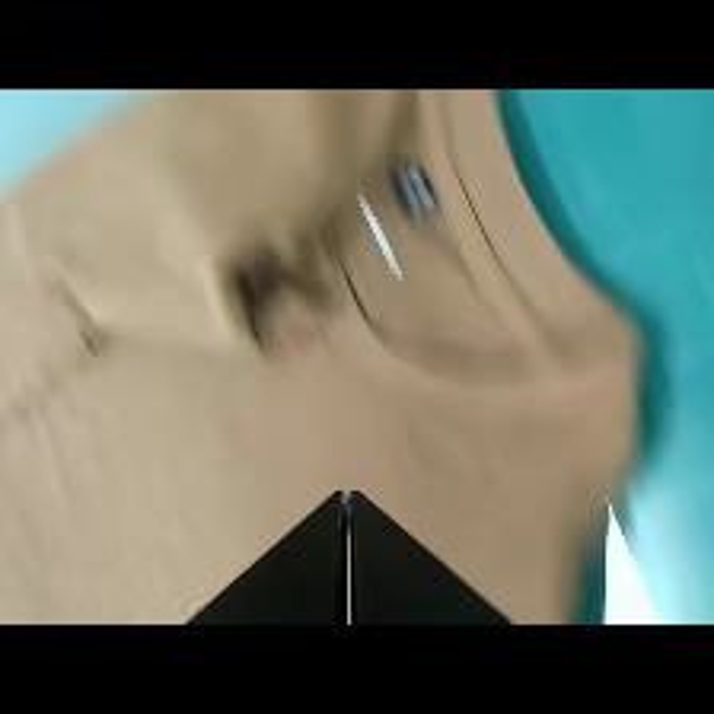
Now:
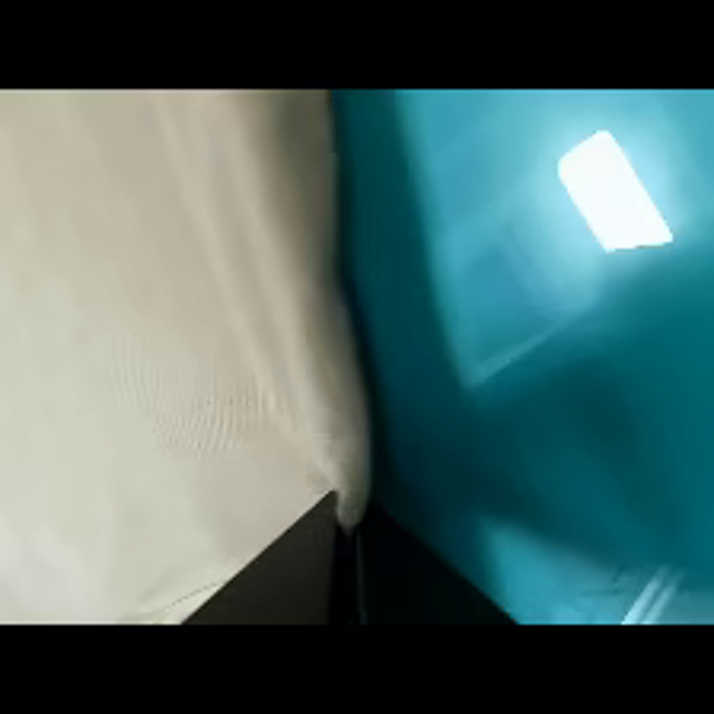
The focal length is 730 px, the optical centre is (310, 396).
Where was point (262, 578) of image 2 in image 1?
on the gripper
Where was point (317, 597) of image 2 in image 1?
on the gripper
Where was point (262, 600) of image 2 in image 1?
on the gripper
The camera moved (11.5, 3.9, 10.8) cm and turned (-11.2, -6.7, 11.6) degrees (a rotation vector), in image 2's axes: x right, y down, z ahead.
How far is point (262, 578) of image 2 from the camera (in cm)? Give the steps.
Match in image 1: it moves with the camera, so can't triangulate
Depth by eye ≈ 12.0 cm
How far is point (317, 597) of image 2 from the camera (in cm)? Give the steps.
Match in image 1: it moves with the camera, so can't triangulate
Depth by eye ≈ 11.2 cm
